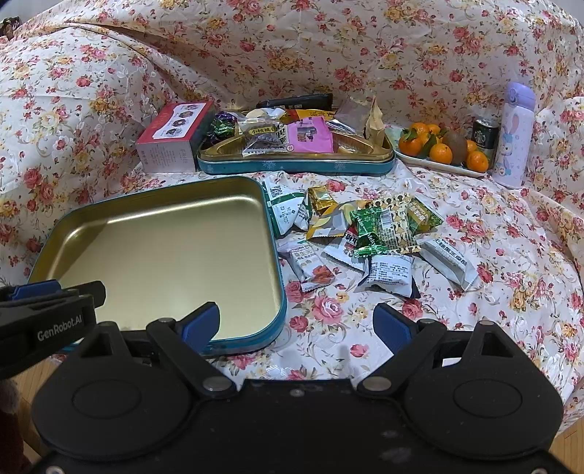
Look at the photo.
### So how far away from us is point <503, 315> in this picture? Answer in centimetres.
The depth is 22.6 centimetres.

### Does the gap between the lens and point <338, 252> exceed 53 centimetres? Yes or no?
no

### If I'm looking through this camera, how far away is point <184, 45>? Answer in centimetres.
About 37.8 centimetres.

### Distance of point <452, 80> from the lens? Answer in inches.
I'd say 15.1 inches.

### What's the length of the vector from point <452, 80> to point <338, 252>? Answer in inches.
~16.0 inches

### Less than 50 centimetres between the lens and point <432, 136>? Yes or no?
yes

